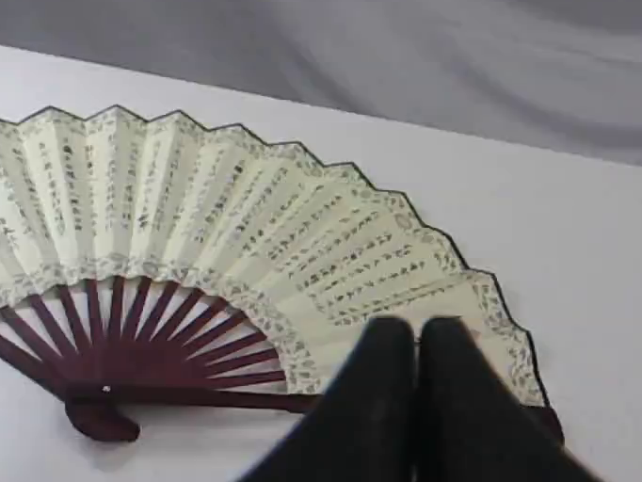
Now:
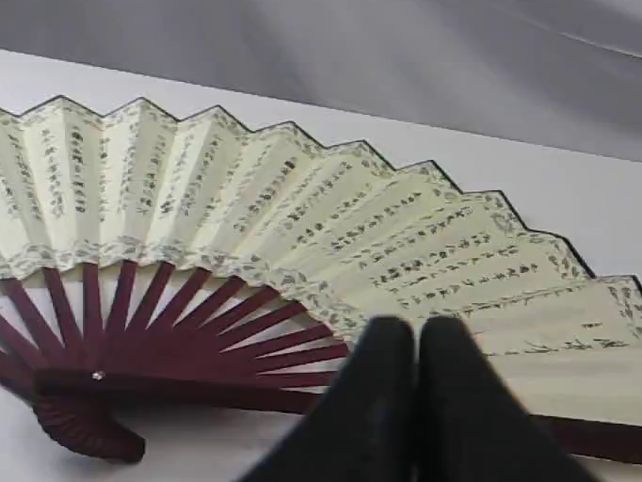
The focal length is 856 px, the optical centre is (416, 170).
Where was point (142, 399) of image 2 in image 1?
[137, 401]
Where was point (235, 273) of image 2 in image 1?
[197, 285]
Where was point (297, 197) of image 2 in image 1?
[244, 205]
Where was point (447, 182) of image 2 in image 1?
[363, 181]
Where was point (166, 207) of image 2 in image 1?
[142, 221]
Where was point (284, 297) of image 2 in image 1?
[232, 306]
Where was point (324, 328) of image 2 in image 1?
[260, 333]
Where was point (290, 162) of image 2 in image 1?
[238, 166]
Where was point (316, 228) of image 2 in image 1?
[258, 235]
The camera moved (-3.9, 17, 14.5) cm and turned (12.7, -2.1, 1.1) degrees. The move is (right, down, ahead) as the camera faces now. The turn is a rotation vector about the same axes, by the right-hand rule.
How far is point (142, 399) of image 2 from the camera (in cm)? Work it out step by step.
Same point in image 1: (137, 401)
Lens distortion: small
Corrected for the turn = (137, 401) rotated by (-12.7, 2.1, -1.1) degrees = (154, 623)
Shift in y = 623 - 399 = 224 px
Pixels from centre = 623 - 170 = 453 px
Depth = (focal length * move down - pixels from centre * move ahead) / shift = (856 * 17 - 453 * 14.5) / 224 = (14552 - 6568.5) / 224 = 7983.5 / 224 = 35.6 cm
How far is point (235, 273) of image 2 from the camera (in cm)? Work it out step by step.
Same point in image 1: (197, 285)
Lens distortion: small
Corrected for the turn = (197, 285) rotated by (-12.7, 2.1, -1.1) degrees = (223, 490)
Shift in y = 490 - 273 = 217 px
Pixels from centre = 490 - 170 = 320 px
Depth = (focal length * move down - pixels from centre * move ahead) / shift = (856 * 17 - 320 * 14.5) / 217 = (14552 - 4640) / 217 = 9912 / 217 = 45.7 cm
